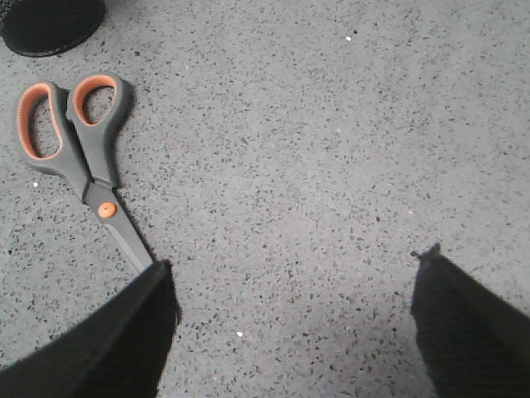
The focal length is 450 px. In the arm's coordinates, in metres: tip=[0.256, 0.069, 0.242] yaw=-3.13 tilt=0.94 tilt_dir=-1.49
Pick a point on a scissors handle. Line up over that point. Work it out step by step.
Scissors handle: at (96, 136)
Where the gripper would land: (328, 370)
Gap right in the picture ≈ -0.140 m
Gap up in the picture ≈ 0.145 m
Picture right, in the arm's axes = (cos(yaw), sin(yaw)) = (cos(-3.13), sin(-3.13)) = (-1.000, -0.012)
Picture up, in the arm's axes = (-sin(yaw), cos(yaw)) = (0.012, -1.000)
Move = gap right × picture right + gap up × picture up = -0.140 × (-1.000, -0.012) + 0.145 × (0.012, -1.000) = (0.142, -0.143) m
Target = tip + move = (0.256, 0.069) + (0.142, -0.143) = (0.398, -0.074) m
Length of the move = √(0.142² + (-0.143)²) = 0.202 m
Lined up to begin with (within 0.02 m)? 0.202 ≥ 0.02, so no
